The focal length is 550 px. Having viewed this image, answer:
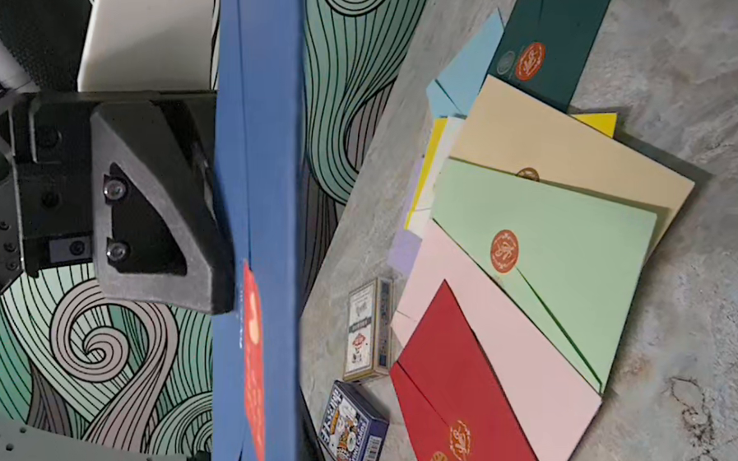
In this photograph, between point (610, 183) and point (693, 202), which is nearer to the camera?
point (693, 202)

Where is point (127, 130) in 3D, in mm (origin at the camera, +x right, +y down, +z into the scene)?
(-82, -32, 174)

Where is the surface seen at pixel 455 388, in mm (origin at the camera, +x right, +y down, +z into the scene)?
(60, 109, 447)

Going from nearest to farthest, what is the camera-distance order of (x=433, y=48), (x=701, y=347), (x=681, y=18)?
(x=701, y=347), (x=681, y=18), (x=433, y=48)

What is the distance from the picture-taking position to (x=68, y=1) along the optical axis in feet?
0.82

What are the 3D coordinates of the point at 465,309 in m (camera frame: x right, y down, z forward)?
(0.070, 0.055, 0.457)

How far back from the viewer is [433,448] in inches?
17.84

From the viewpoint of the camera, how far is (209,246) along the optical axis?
15.1 centimetres

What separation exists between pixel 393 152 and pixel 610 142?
1.007 feet

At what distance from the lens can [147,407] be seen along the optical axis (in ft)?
2.66

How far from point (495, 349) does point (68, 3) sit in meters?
0.34

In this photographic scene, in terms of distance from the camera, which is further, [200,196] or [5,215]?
[5,215]

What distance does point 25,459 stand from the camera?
0.42 meters

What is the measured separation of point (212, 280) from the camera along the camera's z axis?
0.15m

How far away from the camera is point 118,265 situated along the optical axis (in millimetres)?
175

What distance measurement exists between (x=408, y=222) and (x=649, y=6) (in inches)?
10.61

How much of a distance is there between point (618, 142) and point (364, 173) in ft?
1.23

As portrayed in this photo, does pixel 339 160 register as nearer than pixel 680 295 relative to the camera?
No

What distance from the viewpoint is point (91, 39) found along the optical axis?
18.3 centimetres

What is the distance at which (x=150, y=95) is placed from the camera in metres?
0.20

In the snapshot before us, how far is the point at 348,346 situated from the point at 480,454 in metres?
0.20

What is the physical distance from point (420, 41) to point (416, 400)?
382mm

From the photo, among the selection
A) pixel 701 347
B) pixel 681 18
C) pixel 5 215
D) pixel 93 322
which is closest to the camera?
pixel 5 215
